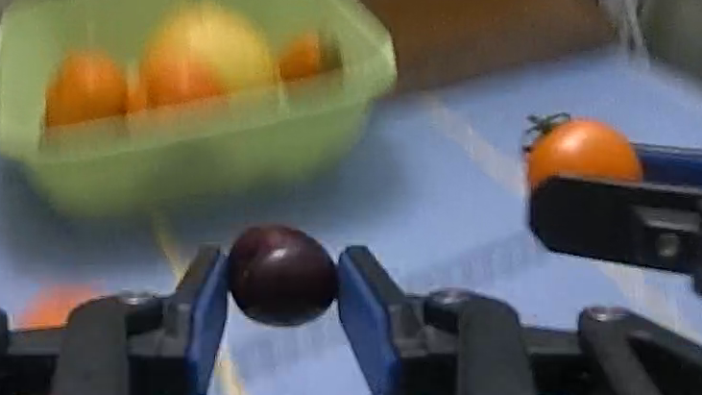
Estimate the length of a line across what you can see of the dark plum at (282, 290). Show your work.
Physical span ≈ 2.2 cm
Endpoints: (282, 225), (282, 327)
Apparent span = 327 - 225 = 102 px
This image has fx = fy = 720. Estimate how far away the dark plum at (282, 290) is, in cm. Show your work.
Distance from the camera = focal length × physical span / apparent span = 720 × 2.2 / 102 = 15.5 cm
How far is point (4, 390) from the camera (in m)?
0.087
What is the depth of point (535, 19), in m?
0.460
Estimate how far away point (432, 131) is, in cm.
36.1
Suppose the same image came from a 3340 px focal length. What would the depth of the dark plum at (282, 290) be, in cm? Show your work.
Distance from the camera = focal length × physical span / apparent span = 3340 × 2.2 / 102 = 72.0 cm
